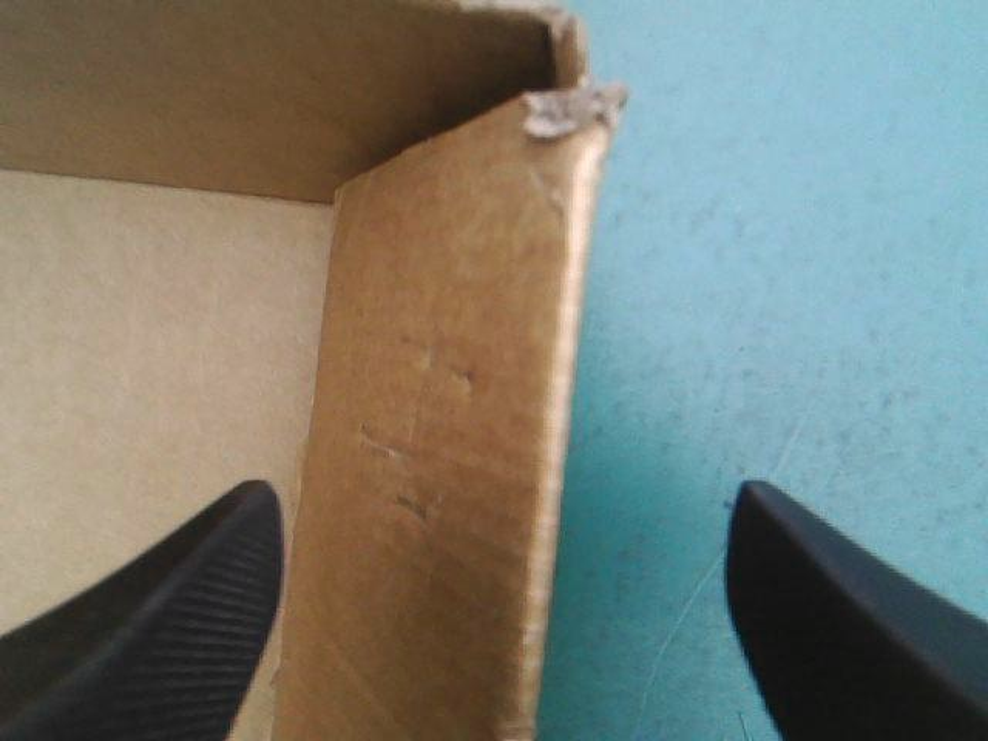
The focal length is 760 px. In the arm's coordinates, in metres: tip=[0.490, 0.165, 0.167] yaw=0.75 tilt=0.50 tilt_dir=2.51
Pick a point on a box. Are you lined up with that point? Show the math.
Box: at (297, 219)
Where the gripper would land: (527, 497)
Offset right in the image ≈ -0.064 m
Offset up in the image ≈ 0.075 m
Image right, in the arm's axes = (cos(yaw), sin(yaw)) = (cos(0.75), sin(0.75)) = (0.732, 0.682)
Image up, in the arm's axes = (-sin(yaw), cos(yaw)) = (-0.682, 0.732)
Move = offset right × image right + offset up × image up = -0.064 × (0.732, 0.682) + 0.075 × (-0.682, 0.732) = (-0.098, 0.011) m
Goal = tip + move = (0.490, 0.165) + (-0.098, 0.011) = (0.392, 0.176) m
Distance to move = √((-0.098)² + 0.011²) = 0.099 m
Lined up (within 0.02 m)? 0.099 ≥ 0.02, so no
